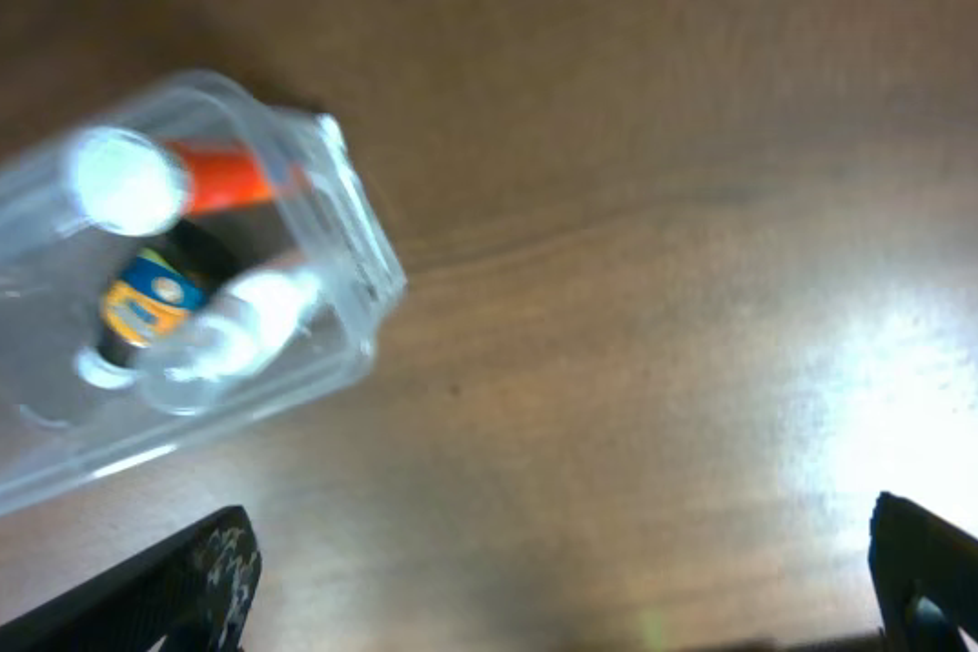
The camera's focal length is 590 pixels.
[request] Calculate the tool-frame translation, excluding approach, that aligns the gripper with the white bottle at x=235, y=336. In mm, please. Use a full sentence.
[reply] The sideways and vertical offset from the gripper's axis to the white bottle at x=235, y=336 is 127mm to the left and 36mm down.
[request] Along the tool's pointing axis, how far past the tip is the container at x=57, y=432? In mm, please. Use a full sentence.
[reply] Only counting the approach direction, the container at x=57, y=432 is forward of the fingertip plane by 256mm.
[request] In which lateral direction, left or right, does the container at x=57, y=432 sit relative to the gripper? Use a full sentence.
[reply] In the photo, the container at x=57, y=432 is found to the left of the gripper.
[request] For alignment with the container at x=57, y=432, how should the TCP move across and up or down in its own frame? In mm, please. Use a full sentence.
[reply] In the gripper frame, pointing the fingers straight at the container at x=57, y=432 calls for a shift of 329mm to the left and 162mm down.
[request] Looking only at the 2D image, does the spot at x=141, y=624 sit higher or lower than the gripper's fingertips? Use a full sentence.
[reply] In the 2D image, the spot at x=141, y=624 appears lower than the gripper's fingertips.
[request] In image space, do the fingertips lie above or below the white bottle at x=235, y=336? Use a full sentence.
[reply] In the photo, the fingertips are below the white bottle at x=235, y=336.
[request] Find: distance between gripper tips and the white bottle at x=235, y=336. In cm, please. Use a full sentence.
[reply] Measured from the fingertips, the white bottle at x=235, y=336 is 19.9cm away.
